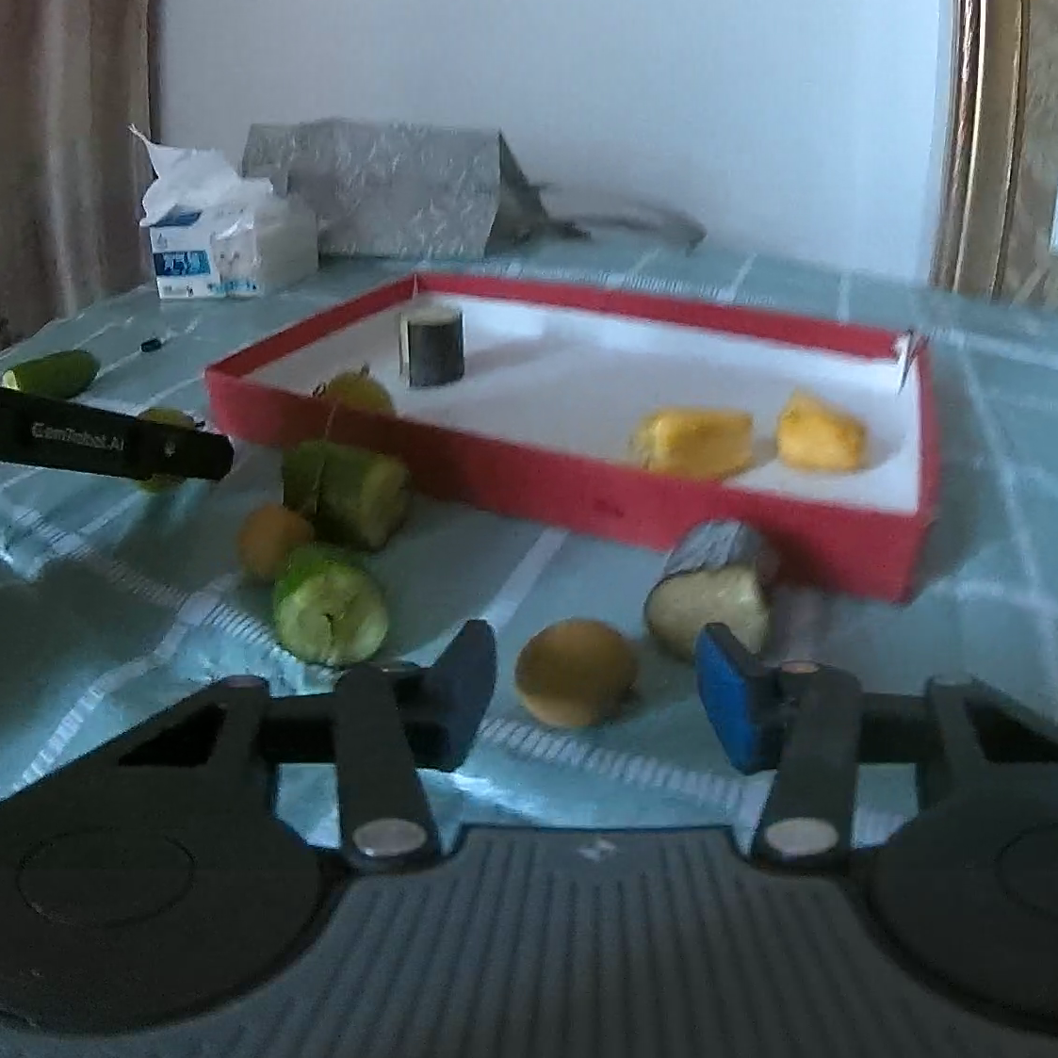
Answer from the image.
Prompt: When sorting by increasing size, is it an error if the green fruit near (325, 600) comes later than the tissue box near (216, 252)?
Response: yes

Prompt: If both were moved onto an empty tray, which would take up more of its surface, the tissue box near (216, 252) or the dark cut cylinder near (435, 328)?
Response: the tissue box

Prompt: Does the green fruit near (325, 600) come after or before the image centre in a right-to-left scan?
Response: after

